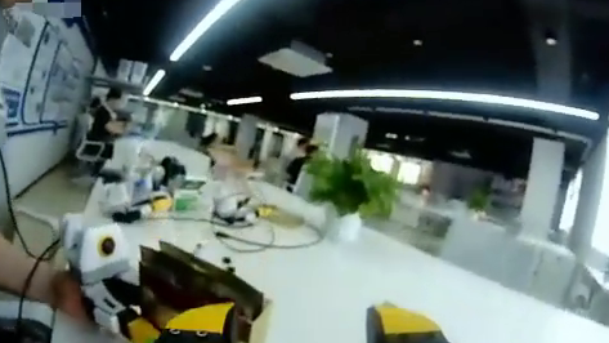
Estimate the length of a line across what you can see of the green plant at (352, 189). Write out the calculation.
Physical size ≈ 20.5 cm
Endpoints: (352, 155), (352, 213)
Apparent size = 213 − 155 = 58 px
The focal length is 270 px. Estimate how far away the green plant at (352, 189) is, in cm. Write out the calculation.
Depth = focal length × physical size / apparent size = 270 × 20.5 / 58 = 95.4 cm
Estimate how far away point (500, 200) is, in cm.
429.6
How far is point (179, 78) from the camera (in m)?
5.41
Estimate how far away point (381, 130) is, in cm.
573.9
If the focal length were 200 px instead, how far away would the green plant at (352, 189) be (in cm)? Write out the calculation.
Depth = focal length × physical size / apparent size = 200 × 20.5 / 58 = 70.7 cm
